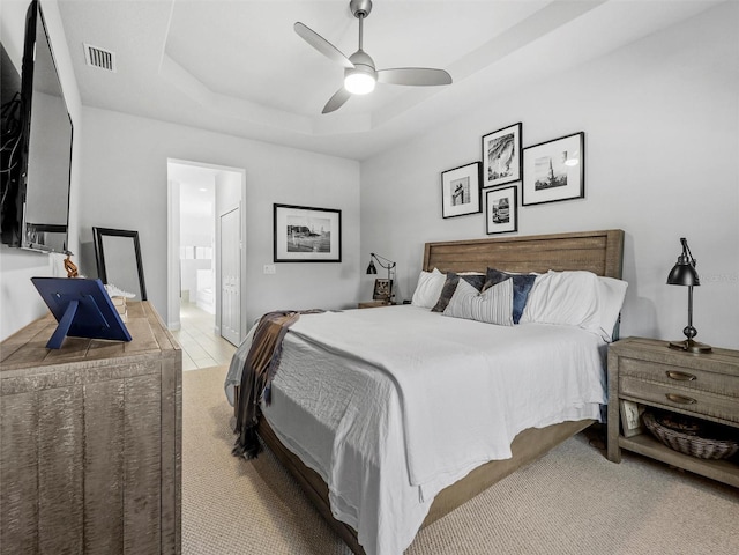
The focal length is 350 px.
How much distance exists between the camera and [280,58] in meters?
3.07

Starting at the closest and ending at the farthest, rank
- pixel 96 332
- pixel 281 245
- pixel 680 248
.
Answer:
pixel 96 332, pixel 680 248, pixel 281 245

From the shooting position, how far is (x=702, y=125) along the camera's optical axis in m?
2.22

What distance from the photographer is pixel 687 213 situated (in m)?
2.28

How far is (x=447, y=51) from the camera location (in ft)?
9.69

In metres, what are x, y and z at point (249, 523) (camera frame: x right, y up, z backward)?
(-0.56, -1.16, -1.64)

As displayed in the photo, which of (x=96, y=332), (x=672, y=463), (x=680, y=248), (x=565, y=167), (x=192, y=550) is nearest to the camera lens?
(x=96, y=332)

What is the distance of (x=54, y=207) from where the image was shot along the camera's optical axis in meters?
1.59

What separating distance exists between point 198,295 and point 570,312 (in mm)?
10365

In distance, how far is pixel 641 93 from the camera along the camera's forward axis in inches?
98.0

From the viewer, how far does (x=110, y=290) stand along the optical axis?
213cm

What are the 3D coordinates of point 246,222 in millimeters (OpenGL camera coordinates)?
(-1581, 705, -4473)

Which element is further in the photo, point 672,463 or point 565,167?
point 565,167

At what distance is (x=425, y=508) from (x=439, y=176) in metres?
3.47

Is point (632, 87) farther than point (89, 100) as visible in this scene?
No

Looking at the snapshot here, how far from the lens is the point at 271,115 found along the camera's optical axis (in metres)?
4.09

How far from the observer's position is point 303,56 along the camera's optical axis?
3.02m

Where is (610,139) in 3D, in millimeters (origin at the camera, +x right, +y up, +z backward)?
(1831, 1050, -2646)

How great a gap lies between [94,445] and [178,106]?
3647 mm

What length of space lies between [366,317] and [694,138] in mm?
2499

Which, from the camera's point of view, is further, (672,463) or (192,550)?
(672,463)

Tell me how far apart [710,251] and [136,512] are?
124 inches

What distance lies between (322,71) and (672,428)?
12.5ft
